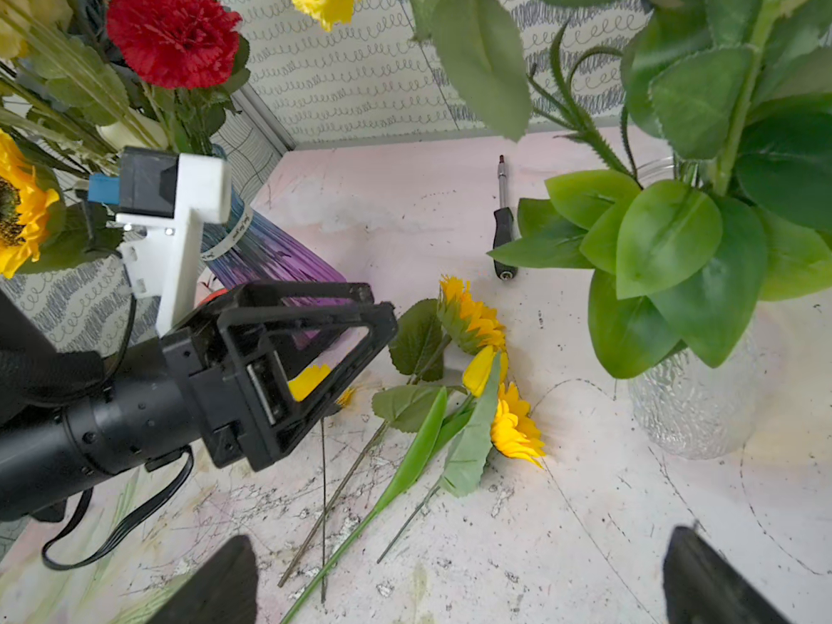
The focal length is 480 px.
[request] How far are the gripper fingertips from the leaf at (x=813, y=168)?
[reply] 0.170 meters.
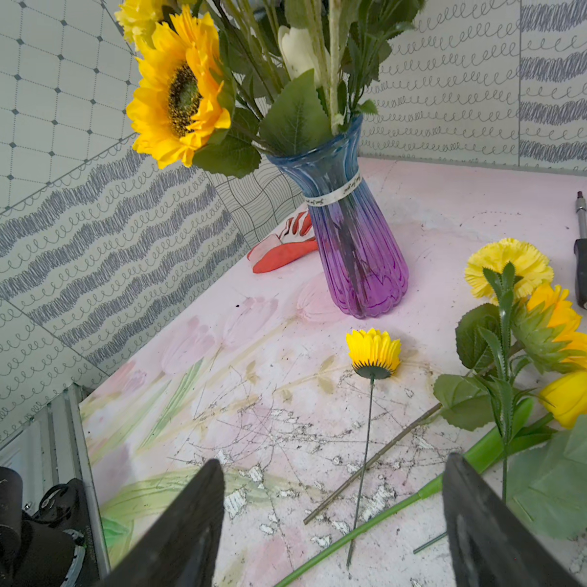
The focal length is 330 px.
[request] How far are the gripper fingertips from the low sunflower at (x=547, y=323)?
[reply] 0.257 meters.
